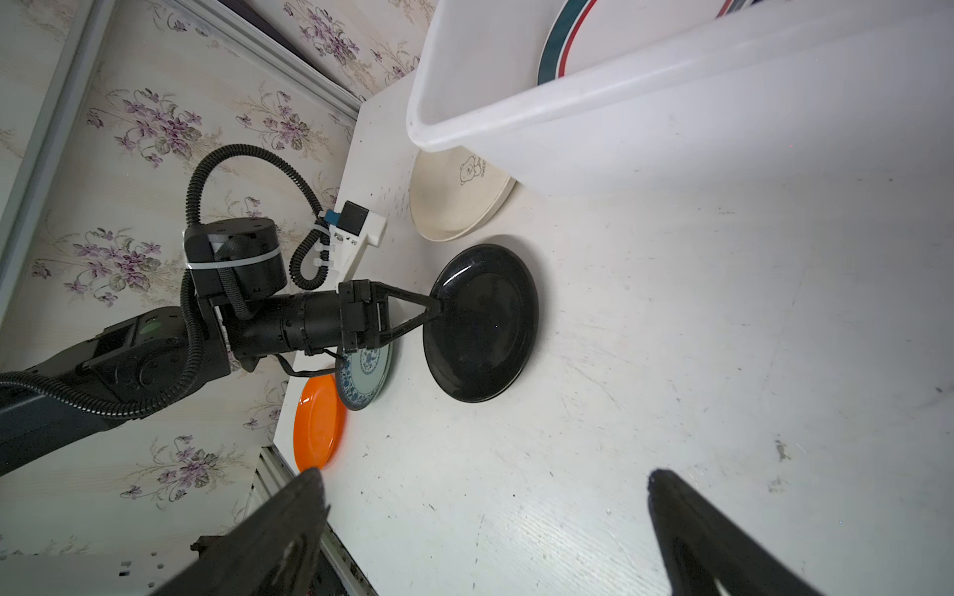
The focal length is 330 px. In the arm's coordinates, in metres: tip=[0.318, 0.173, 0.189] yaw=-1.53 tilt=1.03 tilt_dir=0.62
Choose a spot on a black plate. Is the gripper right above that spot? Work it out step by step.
Black plate: pixel (478, 340)
Going straight down, the gripper lands at: (661, 445)
Offset right in the image ≈ -0.161 m
Offset up in the image ≈ 0.090 m
Image right, in the arm's axes = (cos(yaw), sin(yaw)) = (cos(-1.53), sin(-1.53)) = (0.041, -0.999)
Image up, in the arm's axes = (-sin(yaw), cos(yaw)) = (0.999, 0.041)
Move = offset right × image right + offset up × image up = -0.161 × (0.041, -0.999) + 0.090 × (0.999, 0.041) = (0.083, 0.165) m
Target = tip + move = (0.318, 0.173) + (0.083, 0.165) = (0.401, 0.338) m
Length of the move = √(0.083² + 0.165²) = 0.185 m
Lined up (within 0.02 m)? 0.185 ≥ 0.02, so no
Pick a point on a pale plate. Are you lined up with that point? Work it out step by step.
Pale plate: pixel (462, 189)
Going straight down, the gripper lands at: (661, 445)
Offset right in the image ≈ -0.187 m
Offset up in the image ≈ 0.277 m
Image right, in the arm's axes = (cos(yaw), sin(yaw)) = (cos(-1.53), sin(-1.53)) = (0.041, -0.999)
Image up, in the arm's axes = (-sin(yaw), cos(yaw)) = (0.999, 0.041)
Move = offset right × image right + offset up × image up = -0.187 × (0.041, -0.999) + 0.277 × (0.999, 0.041) = (0.269, 0.198) m
Target = tip + move = (0.318, 0.173) + (0.269, 0.198) = (0.587, 0.371) m
Length of the move = √(0.269² + 0.198²) = 0.334 m
Lined up (within 0.02 m)? 0.334 ≥ 0.02, so no
